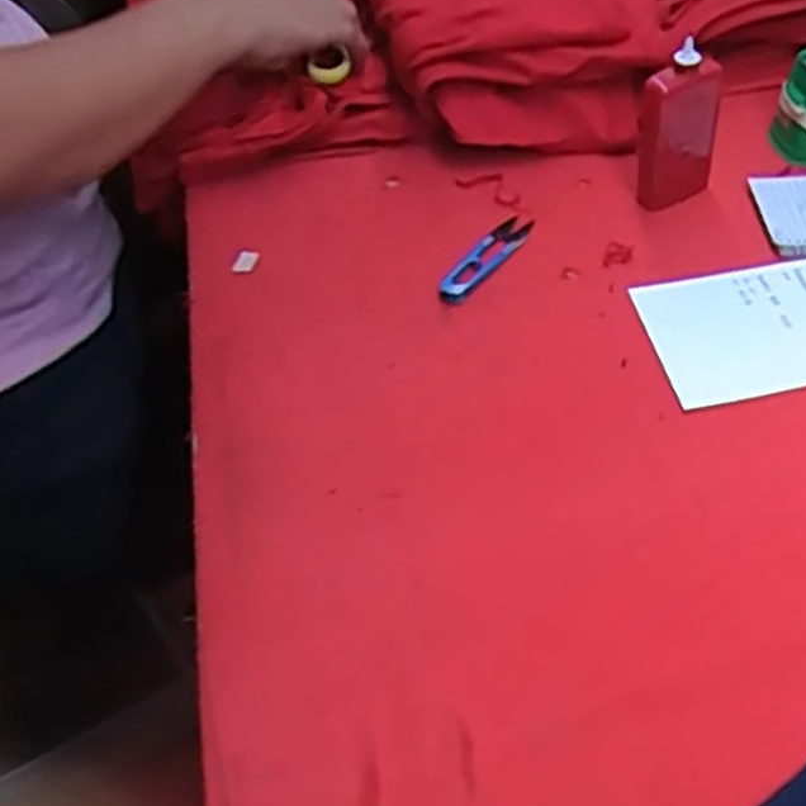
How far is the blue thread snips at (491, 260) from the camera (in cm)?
67.3
